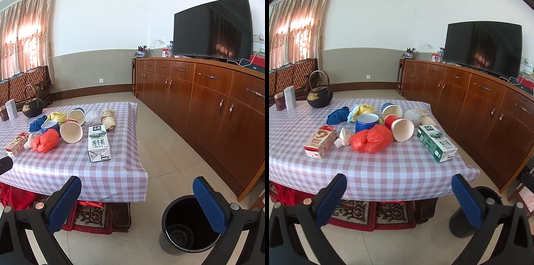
How far away does the green milk carton at pixel (98,140) sit from the point where this was shot?
13.0 inches

What distance is the orange plastic bag at pixel (44,140) from the camera at?
12.8 inches

Which of these two is further from the camera: the black bin at pixel (190,225), the long wooden cabinet at pixel (222,101)?
The long wooden cabinet

Next: depth of point (58,81) minus depth of point (40,127).
75.9 inches

How much distance separates the camera from point (35,69)?
79.3 inches

Tell me the distance between the camera and point (153,240).
18.8 inches

